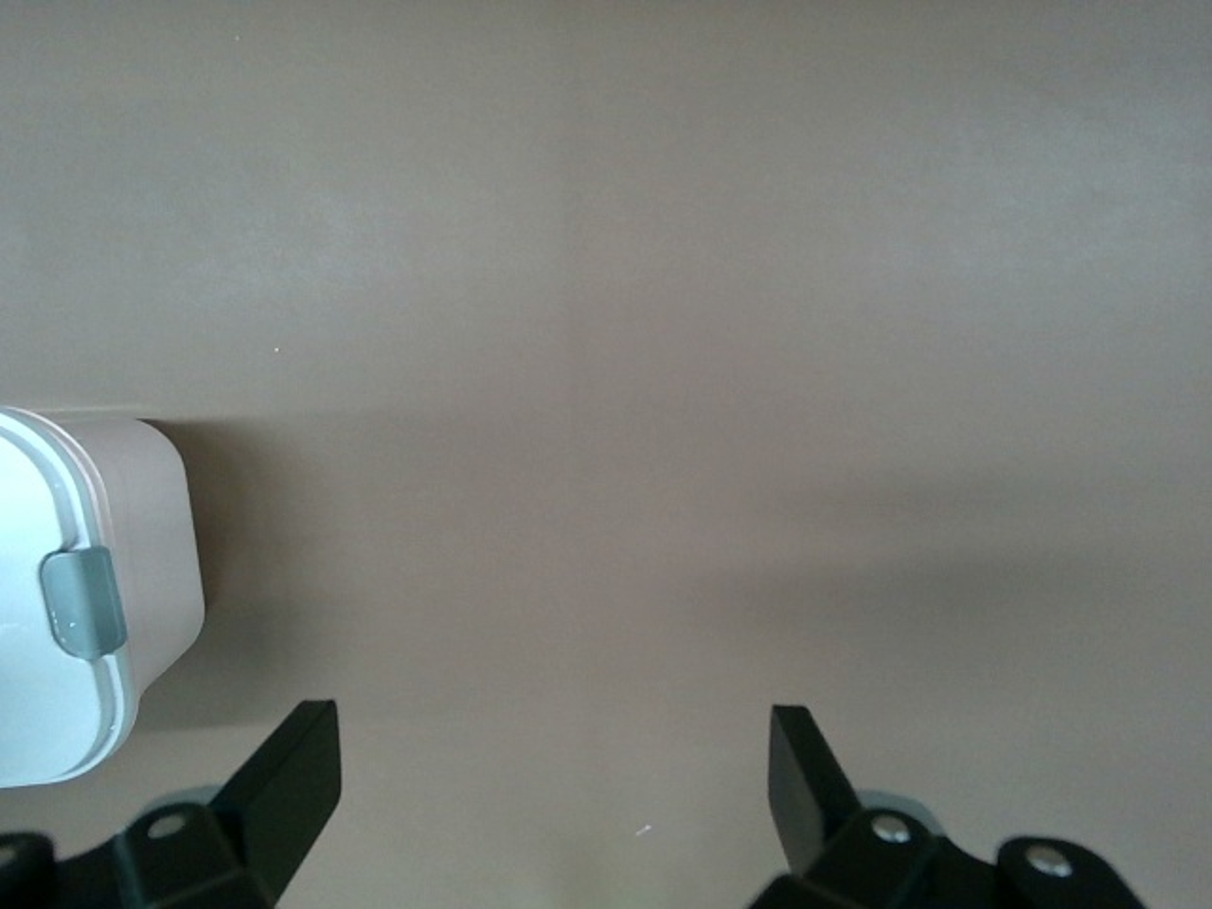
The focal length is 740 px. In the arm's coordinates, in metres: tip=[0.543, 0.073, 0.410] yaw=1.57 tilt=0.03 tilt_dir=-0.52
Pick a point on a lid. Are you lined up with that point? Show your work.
Lid: at (65, 667)
Where the gripper would land: (599, 460)
Gap right in the picture ≈ -0.308 m
Gap up in the picture ≈ -0.093 m
Picture right, in the arm's axes = (cos(yaw), sin(yaw)) = (cos(1.57), sin(1.57)) = (0.001, 1.000)
Picture up, in the arm's axes = (-sin(yaw), cos(yaw)) = (-1.000, 0.001)
Move = gap right × picture right + gap up × picture up = -0.308 × (0.001, 1.000) + (-0.093) × (-1.000, 0.001) = (0.093, -0.308) m
Goal = tip + move = (0.543, 0.073) + (0.093, -0.308) = (0.636, -0.235) m
Distance to move = √(0.093² + (-0.308)²) = 0.322 m
Lined up (within 0.02 m)? 0.322 ≥ 0.02, so no
